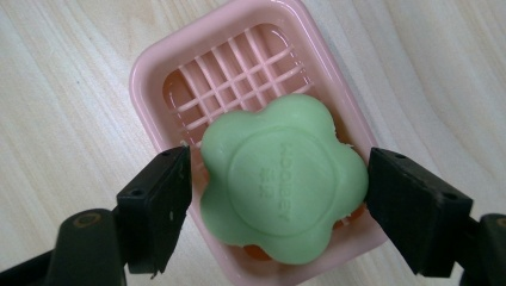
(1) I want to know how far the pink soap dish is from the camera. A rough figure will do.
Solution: Estimated at 0.13 meters.
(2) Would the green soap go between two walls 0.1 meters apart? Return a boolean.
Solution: True
